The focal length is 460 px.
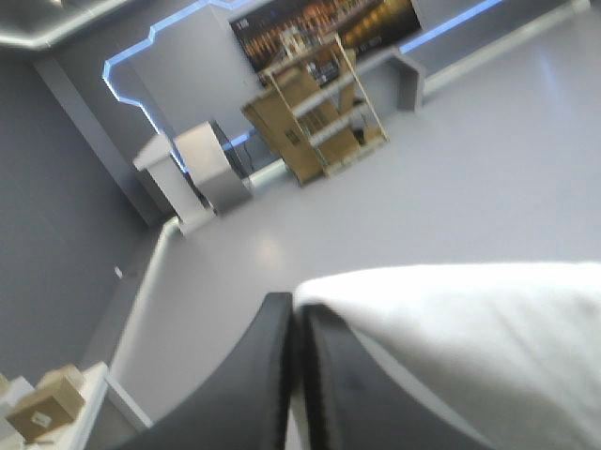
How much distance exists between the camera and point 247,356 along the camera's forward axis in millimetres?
84

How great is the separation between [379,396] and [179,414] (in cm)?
3.0

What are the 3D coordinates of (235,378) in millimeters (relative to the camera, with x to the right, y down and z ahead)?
(-10, 29, 77)

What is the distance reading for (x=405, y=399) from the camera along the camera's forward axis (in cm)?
7.1

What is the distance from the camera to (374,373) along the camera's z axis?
7.9 centimetres

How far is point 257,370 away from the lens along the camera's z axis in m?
0.08

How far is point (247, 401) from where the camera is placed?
0.07 metres

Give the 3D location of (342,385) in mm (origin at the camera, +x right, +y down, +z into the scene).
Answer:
(7, 30, 75)

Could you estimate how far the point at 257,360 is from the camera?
0.272 feet

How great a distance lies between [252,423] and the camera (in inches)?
2.50

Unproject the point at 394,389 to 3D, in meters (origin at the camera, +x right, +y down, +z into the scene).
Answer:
(0.015, 0.030, 0.074)

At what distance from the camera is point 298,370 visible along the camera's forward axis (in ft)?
0.37

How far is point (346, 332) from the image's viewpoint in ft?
0.31

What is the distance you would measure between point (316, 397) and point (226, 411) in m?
0.03

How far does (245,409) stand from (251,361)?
15mm

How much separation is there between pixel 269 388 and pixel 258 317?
2.6cm
